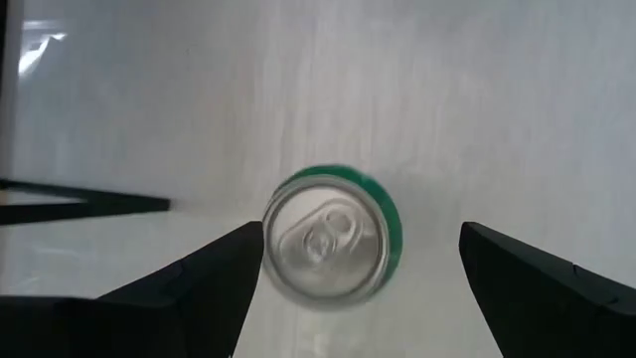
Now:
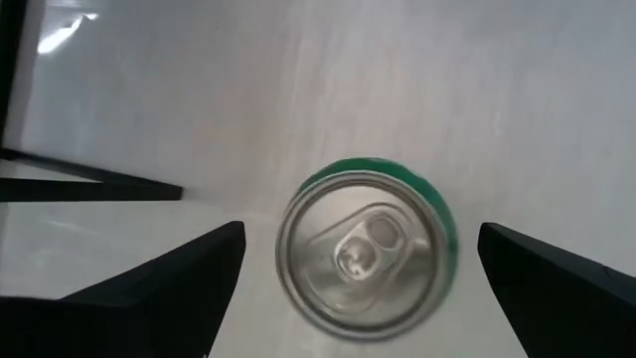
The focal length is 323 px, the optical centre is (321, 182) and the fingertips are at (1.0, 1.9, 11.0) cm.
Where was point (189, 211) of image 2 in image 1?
[177, 222]
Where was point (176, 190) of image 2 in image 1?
[164, 202]
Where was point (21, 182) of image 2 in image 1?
[17, 208]
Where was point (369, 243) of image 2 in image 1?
[329, 232]
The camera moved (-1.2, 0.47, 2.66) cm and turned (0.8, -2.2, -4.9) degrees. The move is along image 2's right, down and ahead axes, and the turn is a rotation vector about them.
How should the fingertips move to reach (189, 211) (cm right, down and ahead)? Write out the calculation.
Same point in image 1: (177, 222)
Lens distortion: small
Corrected for the turn = (177, 222) rotated by (-0.8, 2.2, 4.9) degrees = (188, 214)
Disparity in y = 214 - 211 = 3 px, too small to triangulate
Depth by eye ~ 25.0 cm
Right of the camera = (x - centre x) * depth / focal length = (189 - 321) * 25.0 / 323 = -10.2 cm
Down from the camera = (y - centre y) * depth / focal length = (211 - 182) * 25.0 / 323 = 2.2 cm
Offset = (right, down, depth) - fingertips = (-10.2, 2.2, 25.0) - (1.0, 1.9, 11.0) = (-11.2, 0.3, 14.0) cm
Is that point where the fingertips would close? no
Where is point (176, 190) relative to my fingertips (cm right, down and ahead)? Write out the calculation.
Same point in image 1: (164, 202)
Lens distortion: small
Corrected for the turn = (164, 202) rotated by (-0.8, 2.2, 4.9) degrees = (178, 193)
Disparity in y = 193 - 190 = 3 px, too small to triangulate
Depth by eye ~ 24.3 cm
Right of the camera = (x - centre x) * depth / focal length = (176 - 321) * 24.3 / 323 = -10.9 cm
Down from the camera = (y - centre y) * depth / focal length = (190 - 182) * 24.3 / 323 = 0.6 cm
Offset = (right, down, depth) - fingertips = (-10.9, 0.6, 24.3) - (1.0, 1.9, 11.0) = (-11.9, -1.3, 13.3) cm
Is that point where the fingertips would close? no
